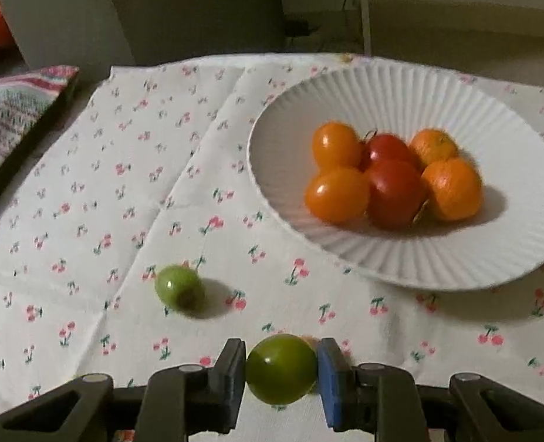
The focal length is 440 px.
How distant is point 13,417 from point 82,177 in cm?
34.7

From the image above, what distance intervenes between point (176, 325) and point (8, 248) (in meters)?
0.197

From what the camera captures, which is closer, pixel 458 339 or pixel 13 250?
pixel 458 339

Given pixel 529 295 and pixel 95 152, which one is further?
pixel 95 152

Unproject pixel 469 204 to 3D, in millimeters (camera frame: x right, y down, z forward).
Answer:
(116, -11, 238)

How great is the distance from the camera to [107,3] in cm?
43.6

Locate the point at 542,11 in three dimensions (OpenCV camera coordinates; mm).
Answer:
(827, -666, 1048)

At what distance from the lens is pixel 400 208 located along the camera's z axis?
0.776 feet

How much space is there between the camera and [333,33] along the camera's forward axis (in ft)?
3.931

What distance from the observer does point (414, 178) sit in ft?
0.784

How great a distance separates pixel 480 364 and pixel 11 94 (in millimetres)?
529

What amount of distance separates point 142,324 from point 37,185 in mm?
223

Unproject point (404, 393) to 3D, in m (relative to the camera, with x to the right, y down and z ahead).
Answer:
(0.027, 0.035, 0.081)

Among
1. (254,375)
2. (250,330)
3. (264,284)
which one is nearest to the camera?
(254,375)

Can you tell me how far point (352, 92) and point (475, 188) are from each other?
0.129 m

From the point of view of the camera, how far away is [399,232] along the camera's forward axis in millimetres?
251

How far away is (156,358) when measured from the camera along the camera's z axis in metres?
0.240

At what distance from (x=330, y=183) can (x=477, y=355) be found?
0.400 feet

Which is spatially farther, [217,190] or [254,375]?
[217,190]

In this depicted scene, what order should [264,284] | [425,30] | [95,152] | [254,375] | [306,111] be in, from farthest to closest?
[425,30] → [95,152] → [306,111] → [264,284] → [254,375]

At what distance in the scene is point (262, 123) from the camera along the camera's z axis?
11.16 inches

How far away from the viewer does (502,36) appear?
1119 millimetres

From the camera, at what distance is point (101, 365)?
0.790 feet
